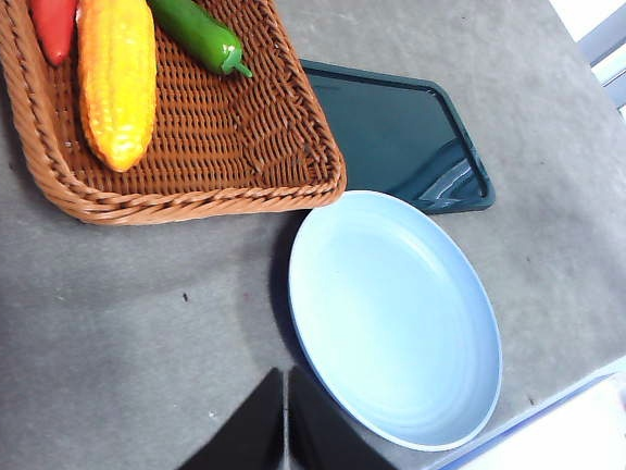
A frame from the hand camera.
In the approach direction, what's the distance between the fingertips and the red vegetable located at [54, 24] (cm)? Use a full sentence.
Depth-wise, along the approach, the red vegetable located at [54, 24] lies in front of the fingers by 23.2 centimetres.
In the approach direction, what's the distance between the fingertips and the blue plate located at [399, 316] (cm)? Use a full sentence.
Depth-wise, along the approach, the blue plate located at [399, 316] lies in front of the fingers by 25.4 centimetres.
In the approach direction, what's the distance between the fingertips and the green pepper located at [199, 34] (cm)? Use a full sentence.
Depth-wise, along the approach, the green pepper located at [199, 34] lies in front of the fingers by 29.2 centimetres.
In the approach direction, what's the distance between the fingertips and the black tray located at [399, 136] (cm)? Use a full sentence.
Depth-wise, along the approach, the black tray located at [399, 136] lies in front of the fingers by 41.4 centimetres.
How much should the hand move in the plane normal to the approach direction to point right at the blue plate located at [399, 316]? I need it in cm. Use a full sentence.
The alignment correction needed for the blue plate located at [399, 316] in the gripper's frame is 9.0 centimetres right and 11.0 centimetres down.
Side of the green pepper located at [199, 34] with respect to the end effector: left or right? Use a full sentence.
Relative to the gripper, the green pepper located at [199, 34] is on the left.
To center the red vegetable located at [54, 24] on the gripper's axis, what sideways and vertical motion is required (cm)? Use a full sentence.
In the end effector's frame, pointing the fingers straight at the red vegetable located at [54, 24] calls for a shift of 14.4 centimetres left and 10.1 centimetres up.
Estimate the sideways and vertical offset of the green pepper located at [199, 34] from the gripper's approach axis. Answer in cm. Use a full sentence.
The sideways and vertical offset from the gripper's axis to the green pepper located at [199, 34] is 6.5 centimetres left and 10.0 centimetres up.
